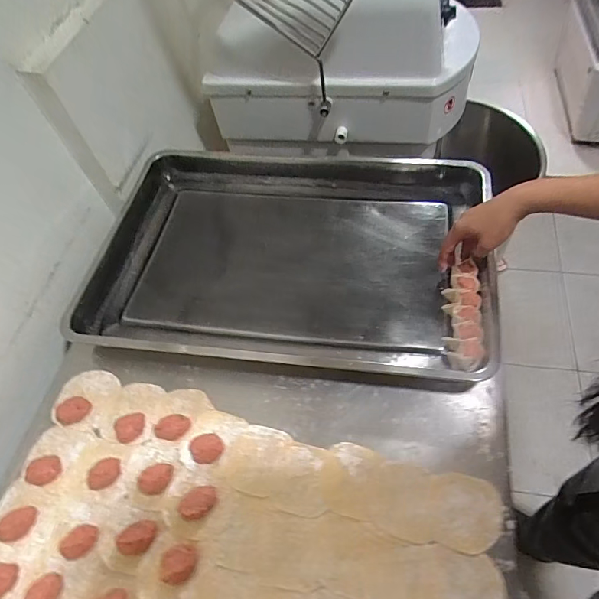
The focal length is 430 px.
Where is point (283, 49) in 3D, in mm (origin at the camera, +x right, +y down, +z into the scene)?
(-26, -445, 789)

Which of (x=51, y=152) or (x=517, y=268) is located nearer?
(x=51, y=152)

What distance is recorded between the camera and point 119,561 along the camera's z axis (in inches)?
18.33

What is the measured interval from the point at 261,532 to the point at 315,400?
6.40 inches

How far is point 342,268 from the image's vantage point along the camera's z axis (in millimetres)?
657

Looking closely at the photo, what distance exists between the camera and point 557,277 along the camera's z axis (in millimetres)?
1473

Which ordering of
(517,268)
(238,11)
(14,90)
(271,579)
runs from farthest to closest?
(517,268) > (238,11) > (14,90) > (271,579)

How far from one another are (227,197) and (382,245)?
0.292 m

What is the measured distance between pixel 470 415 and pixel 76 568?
18.77 inches

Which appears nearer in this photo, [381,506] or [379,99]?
[381,506]

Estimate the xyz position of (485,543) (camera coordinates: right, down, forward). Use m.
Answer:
(0.194, 0.255, 0.427)

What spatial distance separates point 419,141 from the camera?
2.831 feet

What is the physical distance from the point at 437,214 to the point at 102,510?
24.23 inches

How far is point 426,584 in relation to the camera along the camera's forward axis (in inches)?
16.36

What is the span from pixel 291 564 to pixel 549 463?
973 millimetres

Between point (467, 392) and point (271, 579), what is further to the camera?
point (467, 392)

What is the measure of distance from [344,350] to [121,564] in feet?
1.146

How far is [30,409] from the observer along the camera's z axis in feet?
2.013

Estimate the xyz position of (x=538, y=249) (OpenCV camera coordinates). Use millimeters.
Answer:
(843, -177, 1467)

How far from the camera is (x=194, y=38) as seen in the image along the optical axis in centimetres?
96.1

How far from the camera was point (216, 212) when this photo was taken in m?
0.760

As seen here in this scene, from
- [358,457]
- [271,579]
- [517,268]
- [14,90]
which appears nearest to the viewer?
[271,579]

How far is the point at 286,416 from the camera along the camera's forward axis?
53.8 centimetres
